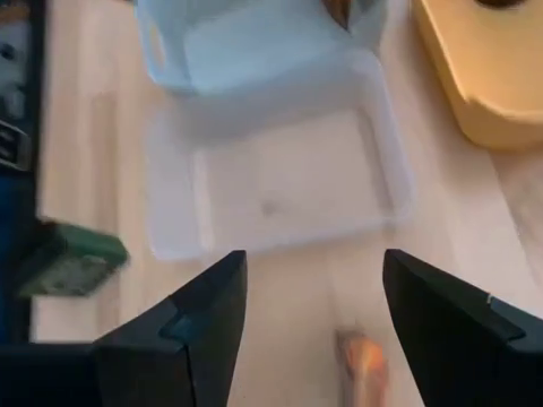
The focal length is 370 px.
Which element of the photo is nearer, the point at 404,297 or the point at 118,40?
the point at 404,297

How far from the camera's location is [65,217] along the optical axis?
1.226 feet

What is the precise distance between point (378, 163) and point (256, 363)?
19.0 cm

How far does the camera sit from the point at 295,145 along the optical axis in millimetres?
328

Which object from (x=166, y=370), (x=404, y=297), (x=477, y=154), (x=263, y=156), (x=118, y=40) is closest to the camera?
(x=166, y=370)

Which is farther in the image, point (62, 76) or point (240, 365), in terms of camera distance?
point (62, 76)

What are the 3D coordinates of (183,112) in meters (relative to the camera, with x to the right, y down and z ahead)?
(-0.088, -0.091, 0.370)

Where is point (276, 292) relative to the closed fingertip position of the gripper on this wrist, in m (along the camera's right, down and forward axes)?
(-0.009, 0.054, 0.190)

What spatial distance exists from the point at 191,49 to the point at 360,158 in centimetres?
21.3

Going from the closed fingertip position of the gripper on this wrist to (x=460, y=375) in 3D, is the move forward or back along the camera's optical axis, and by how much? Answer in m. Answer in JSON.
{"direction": "back", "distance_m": 0.039}

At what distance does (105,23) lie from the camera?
1.413 feet

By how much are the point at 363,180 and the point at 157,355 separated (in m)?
0.276

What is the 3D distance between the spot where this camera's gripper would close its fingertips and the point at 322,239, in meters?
0.194

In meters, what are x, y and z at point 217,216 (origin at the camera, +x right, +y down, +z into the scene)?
(-0.048, 0.012, 0.330)

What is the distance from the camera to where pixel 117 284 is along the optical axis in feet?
1.112

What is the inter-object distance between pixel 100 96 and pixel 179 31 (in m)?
0.114

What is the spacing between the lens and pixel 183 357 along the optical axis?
5.6 cm

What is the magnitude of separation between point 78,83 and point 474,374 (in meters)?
0.465

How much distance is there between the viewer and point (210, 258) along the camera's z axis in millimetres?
321

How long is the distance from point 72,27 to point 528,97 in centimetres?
48.7

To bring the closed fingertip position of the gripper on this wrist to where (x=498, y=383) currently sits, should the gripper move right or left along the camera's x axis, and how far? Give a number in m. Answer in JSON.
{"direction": "right", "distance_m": 0.024}

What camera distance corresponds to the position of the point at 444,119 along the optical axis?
30.1 cm

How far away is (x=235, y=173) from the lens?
337 millimetres

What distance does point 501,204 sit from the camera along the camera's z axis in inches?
10.73

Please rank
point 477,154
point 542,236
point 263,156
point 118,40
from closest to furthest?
point 542,236 < point 477,154 < point 263,156 < point 118,40

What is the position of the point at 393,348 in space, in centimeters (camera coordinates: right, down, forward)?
(9.0, 10.7, 26.6)

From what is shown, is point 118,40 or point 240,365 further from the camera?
point 118,40
